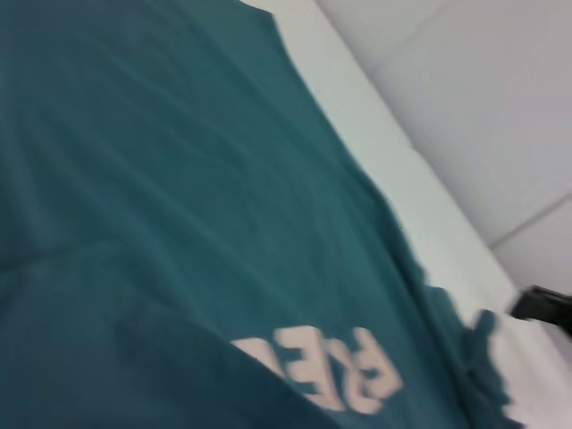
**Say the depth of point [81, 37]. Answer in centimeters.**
36.1

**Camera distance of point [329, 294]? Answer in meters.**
0.385

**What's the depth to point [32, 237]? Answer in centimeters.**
22.7

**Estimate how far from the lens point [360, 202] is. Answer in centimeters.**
53.7

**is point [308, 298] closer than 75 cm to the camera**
yes

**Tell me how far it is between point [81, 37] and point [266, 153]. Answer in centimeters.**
16.6

